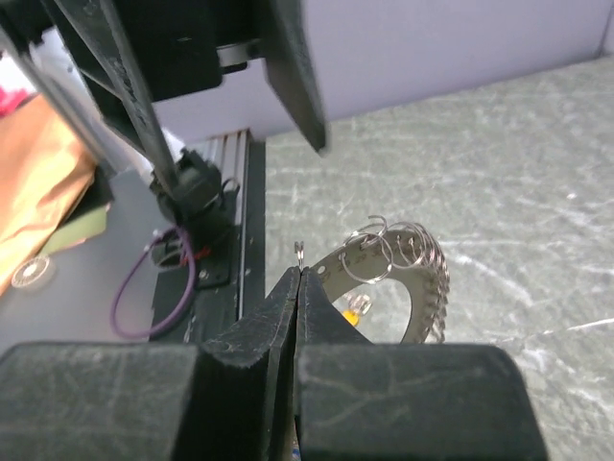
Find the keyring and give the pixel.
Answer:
[422,279]

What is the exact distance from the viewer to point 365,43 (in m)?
0.690

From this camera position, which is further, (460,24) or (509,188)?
(460,24)

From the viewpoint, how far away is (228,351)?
69mm

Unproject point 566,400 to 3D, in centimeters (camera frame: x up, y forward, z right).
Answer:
(-16.1, 35.0, 23.7)

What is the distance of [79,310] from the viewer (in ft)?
1.823

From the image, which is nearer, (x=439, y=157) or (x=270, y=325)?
(x=270, y=325)

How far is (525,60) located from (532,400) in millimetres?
670

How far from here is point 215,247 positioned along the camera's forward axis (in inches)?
22.56

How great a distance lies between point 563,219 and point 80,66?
539mm

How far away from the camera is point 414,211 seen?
0.549m

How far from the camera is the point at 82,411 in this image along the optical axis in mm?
31

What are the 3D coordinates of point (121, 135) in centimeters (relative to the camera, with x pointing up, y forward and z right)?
(4.0, 16.3, -8.4)

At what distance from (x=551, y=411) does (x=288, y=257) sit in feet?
1.141

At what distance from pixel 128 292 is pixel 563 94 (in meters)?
0.799

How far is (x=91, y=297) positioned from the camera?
569 millimetres

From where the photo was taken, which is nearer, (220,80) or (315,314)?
(315,314)

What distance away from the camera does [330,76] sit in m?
0.727
